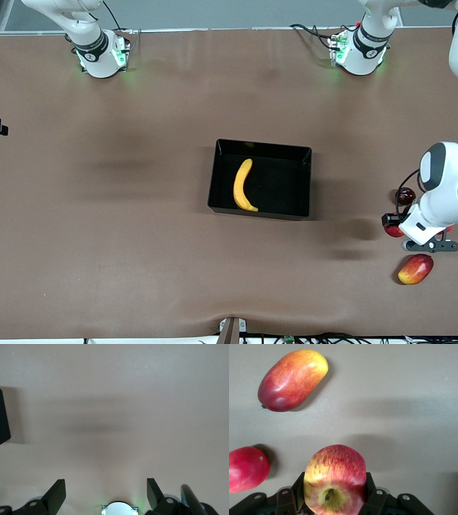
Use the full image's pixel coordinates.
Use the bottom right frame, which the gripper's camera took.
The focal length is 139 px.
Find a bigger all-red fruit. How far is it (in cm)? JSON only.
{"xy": [245, 468], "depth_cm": 21.3}
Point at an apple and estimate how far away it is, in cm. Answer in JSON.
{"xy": [334, 476], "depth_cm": 12.0}
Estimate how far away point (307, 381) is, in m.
0.201
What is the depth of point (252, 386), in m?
0.253
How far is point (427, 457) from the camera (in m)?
0.249
